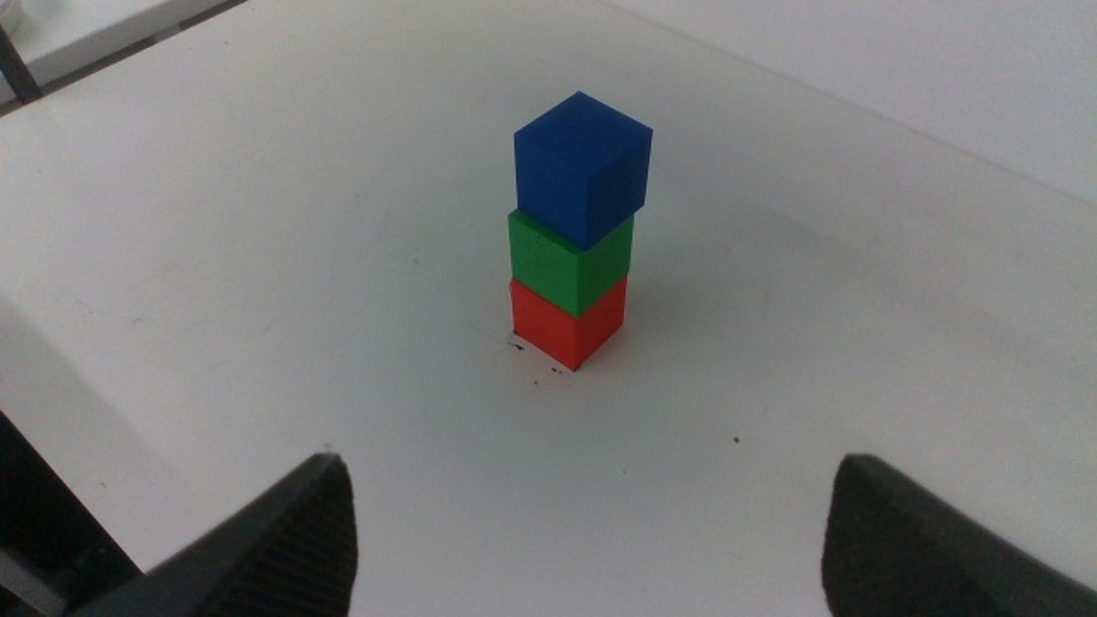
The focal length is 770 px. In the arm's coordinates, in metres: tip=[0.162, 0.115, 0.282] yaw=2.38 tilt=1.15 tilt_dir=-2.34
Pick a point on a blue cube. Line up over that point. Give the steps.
Blue cube: pixel (585, 144)
Spot straight below the gripper: below the picture
Error right in the picture ≈ 0.013 m
Error up in the picture ≈ 0.261 m
Picture right, in the arm's axes = (cos(yaw), sin(yaw)) = (cos(2.38), sin(2.38)) = (-0.724, 0.690)
Picture up, in the arm's axes = (-sin(yaw), cos(yaw)) = (-0.690, -0.724)
Move = error right × picture right + error up × picture up = 0.013 × (-0.724, 0.690) + 0.261 × (-0.690, -0.724) = (-0.190, -0.180) m
Target = tip + move = (0.162, 0.115) + (-0.190, -0.180) = (-0.028, -0.065) m
Distance to move = √((-0.190)² + (-0.180)²) = 0.262 m
Already lined up (within 0.02 m)? 0.262 ≥ 0.02, so no
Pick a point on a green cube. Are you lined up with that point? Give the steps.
Green cube: pixel (566, 273)
Spot straight below the gripper: below the picture
Error right in the picture ≈ 0.005 m
Error up in the picture ≈ 0.245 m
Picture right, in the arm's axes = (cos(yaw), sin(yaw)) = (cos(2.38), sin(2.38)) = (-0.724, 0.690)
Picture up, in the arm's axes = (-sin(yaw), cos(yaw)) = (-0.690, -0.724)
Move = error right × picture right + error up × picture up = 0.005 × (-0.724, 0.690) + 0.245 × (-0.690, -0.724) = (-0.173, -0.174) m
Target = tip + move = (0.162, 0.115) + (-0.173, -0.174) = (-0.011, -0.059) m
Distance to move = √((-0.173)² + (-0.174)²) = 0.245 m
Lined up (within 0.02 m)? 0.245 ≥ 0.02, so no
